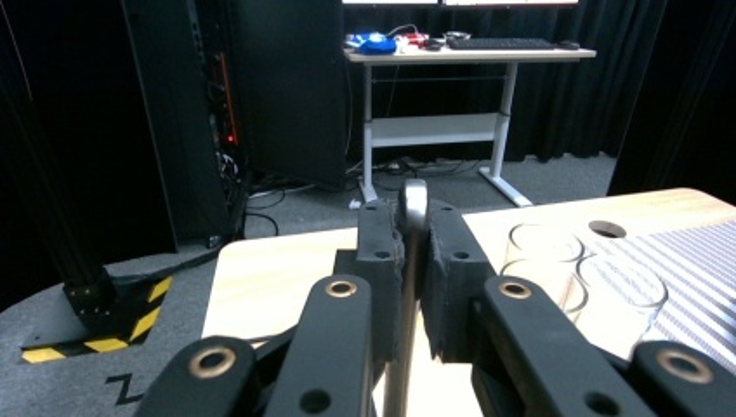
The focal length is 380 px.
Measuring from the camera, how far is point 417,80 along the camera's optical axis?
198.0cm

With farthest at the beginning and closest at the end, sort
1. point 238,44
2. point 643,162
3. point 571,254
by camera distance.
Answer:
1. point 238,44
2. point 643,162
3. point 571,254

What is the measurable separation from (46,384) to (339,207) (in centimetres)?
121.3

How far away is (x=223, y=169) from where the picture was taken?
1680 millimetres

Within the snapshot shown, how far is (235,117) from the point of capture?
72.79 inches

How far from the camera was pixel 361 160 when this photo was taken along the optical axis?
2077mm

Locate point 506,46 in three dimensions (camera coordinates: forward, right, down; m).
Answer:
(1.505, 0.549, -0.657)

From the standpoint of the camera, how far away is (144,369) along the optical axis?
1.071 m

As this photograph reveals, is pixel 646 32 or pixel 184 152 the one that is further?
pixel 646 32

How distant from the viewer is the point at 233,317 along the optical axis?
40.2 centimetres

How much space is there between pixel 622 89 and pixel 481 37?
106.4 centimetres

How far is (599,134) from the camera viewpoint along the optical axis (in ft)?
7.999

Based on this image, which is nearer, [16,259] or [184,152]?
[16,259]

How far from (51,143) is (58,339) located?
58.5 centimetres

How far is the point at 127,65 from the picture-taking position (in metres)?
1.022

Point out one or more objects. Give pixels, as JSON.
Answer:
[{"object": "utensil", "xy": [412, 209]}]

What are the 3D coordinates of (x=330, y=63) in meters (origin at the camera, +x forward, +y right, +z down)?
(1.508, -0.154, -0.587)

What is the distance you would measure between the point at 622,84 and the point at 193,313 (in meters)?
2.614
